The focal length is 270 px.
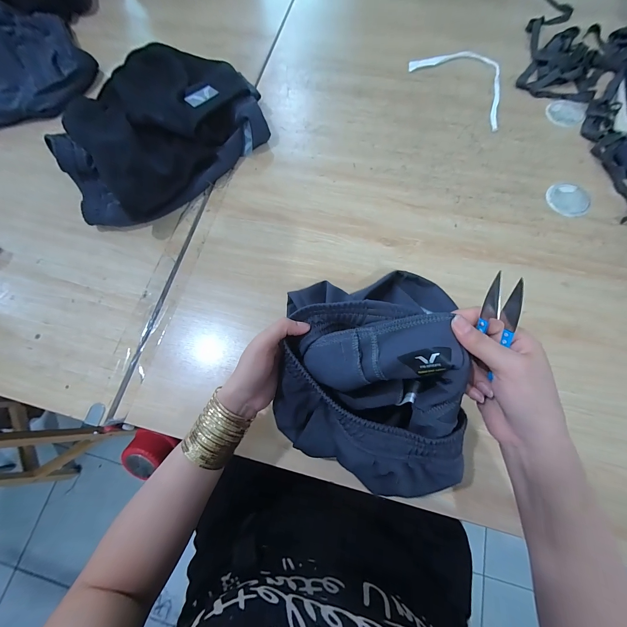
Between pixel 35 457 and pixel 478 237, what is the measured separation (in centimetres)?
149.3

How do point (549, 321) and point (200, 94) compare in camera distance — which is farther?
point (200, 94)

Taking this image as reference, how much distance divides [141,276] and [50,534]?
1368 mm

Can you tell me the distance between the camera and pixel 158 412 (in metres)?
0.38

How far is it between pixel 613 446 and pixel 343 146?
59.1cm

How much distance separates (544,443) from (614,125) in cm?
63.7

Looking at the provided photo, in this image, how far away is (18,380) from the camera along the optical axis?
413 mm

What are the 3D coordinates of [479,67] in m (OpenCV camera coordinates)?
(0.333, -0.496, 0.550)

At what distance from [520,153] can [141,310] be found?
0.69 meters

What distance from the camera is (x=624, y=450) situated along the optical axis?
33.7 centimetres

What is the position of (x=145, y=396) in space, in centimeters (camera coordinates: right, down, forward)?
(-23.7, 11.8, 38.7)

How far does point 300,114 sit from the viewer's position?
0.54m

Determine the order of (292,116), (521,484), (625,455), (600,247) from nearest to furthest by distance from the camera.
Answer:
(521,484), (625,455), (600,247), (292,116)

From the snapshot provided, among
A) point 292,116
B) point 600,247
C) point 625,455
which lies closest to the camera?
point 625,455

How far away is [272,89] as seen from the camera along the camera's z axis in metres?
0.56

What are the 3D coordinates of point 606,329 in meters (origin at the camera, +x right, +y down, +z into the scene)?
(0.412, 0.022, 0.384)

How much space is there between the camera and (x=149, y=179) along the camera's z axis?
428 mm

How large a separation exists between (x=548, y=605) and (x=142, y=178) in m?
0.68

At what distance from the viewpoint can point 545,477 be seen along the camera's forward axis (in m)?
0.21

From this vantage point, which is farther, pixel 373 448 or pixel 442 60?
pixel 442 60

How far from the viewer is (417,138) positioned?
498mm

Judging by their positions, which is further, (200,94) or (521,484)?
(200,94)

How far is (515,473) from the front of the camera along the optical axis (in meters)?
0.23
